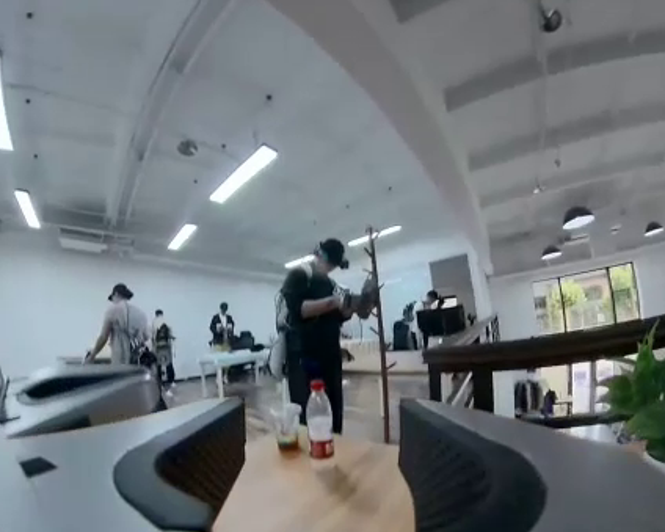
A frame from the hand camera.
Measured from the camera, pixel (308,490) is 40 cm away.
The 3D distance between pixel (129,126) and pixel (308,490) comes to 375 cm.
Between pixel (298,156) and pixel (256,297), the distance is 449 cm.
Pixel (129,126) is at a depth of 215 cm.
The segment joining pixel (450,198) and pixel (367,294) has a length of 142 cm.
